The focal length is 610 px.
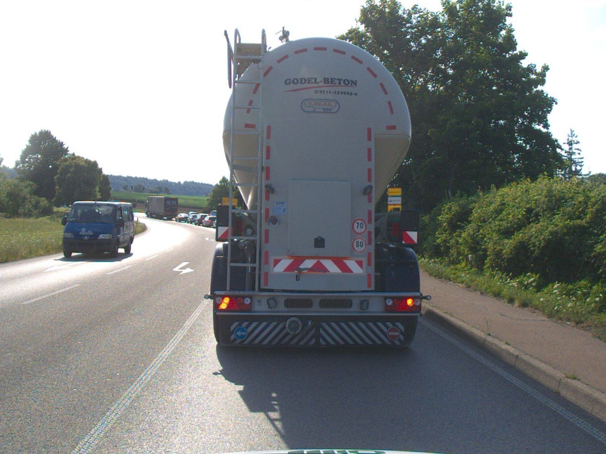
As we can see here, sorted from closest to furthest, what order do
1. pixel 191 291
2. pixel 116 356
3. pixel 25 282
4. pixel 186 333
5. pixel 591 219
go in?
pixel 116 356 < pixel 186 333 < pixel 591 219 < pixel 191 291 < pixel 25 282

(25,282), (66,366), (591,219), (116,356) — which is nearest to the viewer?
(66,366)

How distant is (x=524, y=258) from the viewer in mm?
13055

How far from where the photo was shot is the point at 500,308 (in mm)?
10478

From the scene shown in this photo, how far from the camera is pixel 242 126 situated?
7456mm

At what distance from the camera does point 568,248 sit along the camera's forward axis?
1115 centimetres

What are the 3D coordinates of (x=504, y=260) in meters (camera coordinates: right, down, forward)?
(4.53, 0.71, 13.73)

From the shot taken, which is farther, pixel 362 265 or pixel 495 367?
pixel 362 265

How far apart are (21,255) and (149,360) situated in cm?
1713

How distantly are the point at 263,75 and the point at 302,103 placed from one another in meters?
0.58

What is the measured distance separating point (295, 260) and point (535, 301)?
5444mm

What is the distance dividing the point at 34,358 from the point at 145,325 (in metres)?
2.35

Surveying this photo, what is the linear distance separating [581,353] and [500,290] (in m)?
5.80

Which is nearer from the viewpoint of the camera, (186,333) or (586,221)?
(186,333)

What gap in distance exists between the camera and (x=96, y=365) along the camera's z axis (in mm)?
6498

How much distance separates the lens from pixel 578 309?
950cm

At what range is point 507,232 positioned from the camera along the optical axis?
567 inches

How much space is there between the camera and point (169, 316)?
9.99 m

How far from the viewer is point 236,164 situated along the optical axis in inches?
323

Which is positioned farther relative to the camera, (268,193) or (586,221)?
(586,221)

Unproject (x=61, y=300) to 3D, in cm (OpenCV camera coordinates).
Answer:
(-453, 132, 1148)

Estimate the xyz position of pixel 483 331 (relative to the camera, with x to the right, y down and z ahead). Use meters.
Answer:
(2.40, 1.33, 8.13)

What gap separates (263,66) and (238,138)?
2.92ft
